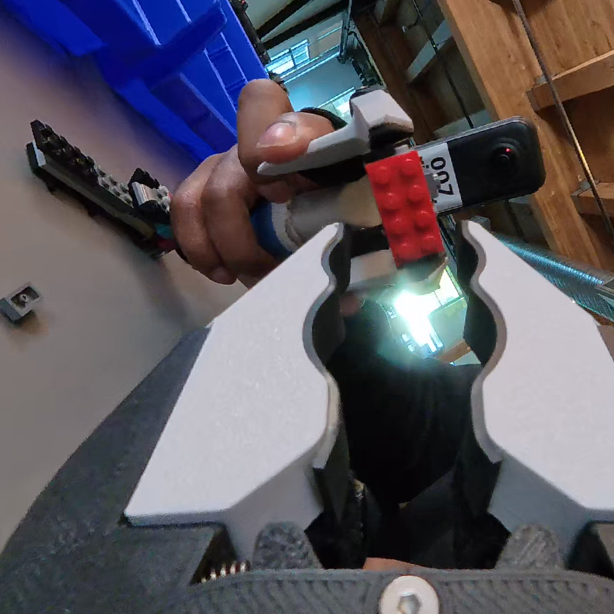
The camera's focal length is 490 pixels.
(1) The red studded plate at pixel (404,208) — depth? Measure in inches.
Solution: 5.7 inches
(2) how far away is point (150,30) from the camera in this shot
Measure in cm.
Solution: 35.6 centimeters
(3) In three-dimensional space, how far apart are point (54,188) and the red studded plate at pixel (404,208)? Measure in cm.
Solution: 17.6 centimeters
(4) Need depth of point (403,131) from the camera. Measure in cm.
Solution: 15.3 centimeters
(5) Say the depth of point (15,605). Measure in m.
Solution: 0.064 meters
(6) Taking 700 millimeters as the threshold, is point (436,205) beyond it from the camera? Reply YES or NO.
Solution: NO
